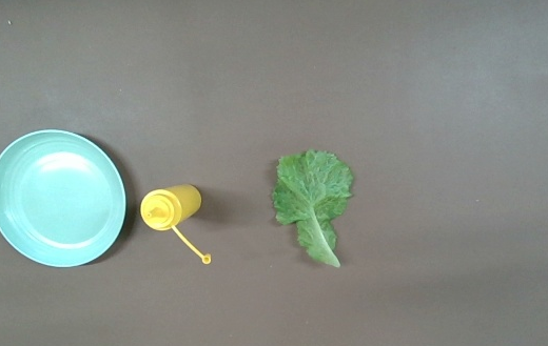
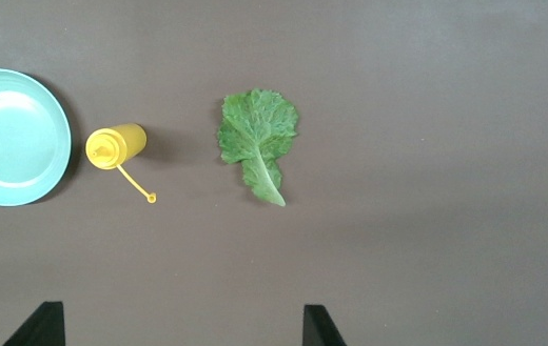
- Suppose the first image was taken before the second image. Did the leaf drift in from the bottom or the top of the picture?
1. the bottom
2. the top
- 1
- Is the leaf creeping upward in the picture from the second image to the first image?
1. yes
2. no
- 2
